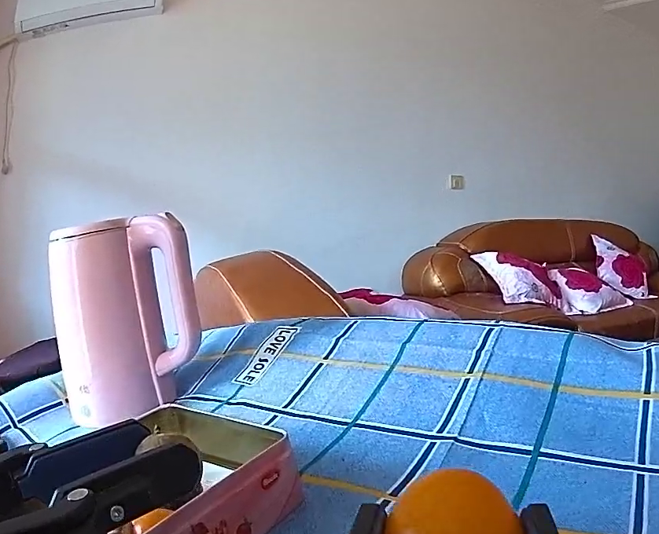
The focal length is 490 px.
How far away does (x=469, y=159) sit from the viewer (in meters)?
2.874

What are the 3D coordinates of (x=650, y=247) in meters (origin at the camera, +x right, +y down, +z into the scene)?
(2.396, -0.273, 3.116)

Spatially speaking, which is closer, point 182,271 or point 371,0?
point 182,271

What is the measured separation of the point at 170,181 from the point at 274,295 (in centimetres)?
131.0

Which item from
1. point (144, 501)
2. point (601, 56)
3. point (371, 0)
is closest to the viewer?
point (144, 501)

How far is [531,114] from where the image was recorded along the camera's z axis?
3.010 metres

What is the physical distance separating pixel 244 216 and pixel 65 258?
6.619ft

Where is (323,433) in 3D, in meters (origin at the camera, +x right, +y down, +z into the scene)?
(-0.007, 0.135, 0.380)

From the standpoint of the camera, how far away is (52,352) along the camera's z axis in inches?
68.72

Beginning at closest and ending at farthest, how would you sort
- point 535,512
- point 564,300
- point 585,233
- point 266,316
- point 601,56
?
point 535,512 < point 266,316 < point 564,300 < point 585,233 < point 601,56

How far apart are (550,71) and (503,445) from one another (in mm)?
3458

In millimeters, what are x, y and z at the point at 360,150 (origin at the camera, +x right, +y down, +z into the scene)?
(146, -653, 2644)

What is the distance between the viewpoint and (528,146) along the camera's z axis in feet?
9.883

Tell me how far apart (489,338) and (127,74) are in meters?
2.412

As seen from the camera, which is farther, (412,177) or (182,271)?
(412,177)

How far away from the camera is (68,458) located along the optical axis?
0.501ft

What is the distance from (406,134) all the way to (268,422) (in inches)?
99.67

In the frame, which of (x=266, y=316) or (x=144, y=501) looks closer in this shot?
(x=144, y=501)

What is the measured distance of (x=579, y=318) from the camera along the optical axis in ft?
6.970

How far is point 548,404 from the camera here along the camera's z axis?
0.339 m

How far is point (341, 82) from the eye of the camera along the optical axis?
8.473 feet

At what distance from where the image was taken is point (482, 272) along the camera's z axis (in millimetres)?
2413

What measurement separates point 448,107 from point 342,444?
2.779 m
